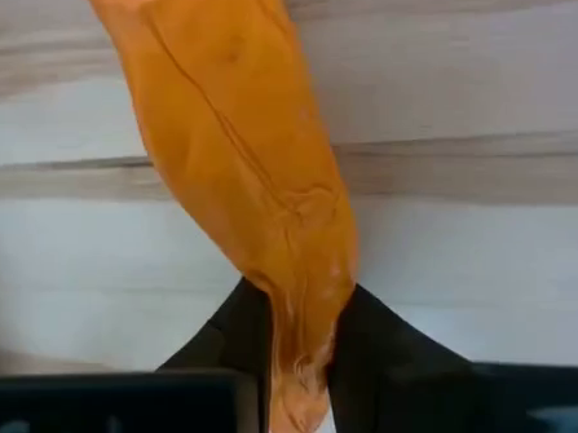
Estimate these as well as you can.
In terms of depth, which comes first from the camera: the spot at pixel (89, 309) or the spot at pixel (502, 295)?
The spot at pixel (502, 295).

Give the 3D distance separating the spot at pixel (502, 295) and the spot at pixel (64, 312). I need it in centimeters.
12.7 centimeters.

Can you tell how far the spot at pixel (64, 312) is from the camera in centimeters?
12.9 centimeters.

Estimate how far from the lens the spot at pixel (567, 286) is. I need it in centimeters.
10.2 centimeters.

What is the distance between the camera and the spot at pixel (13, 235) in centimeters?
11.9 centimeters.

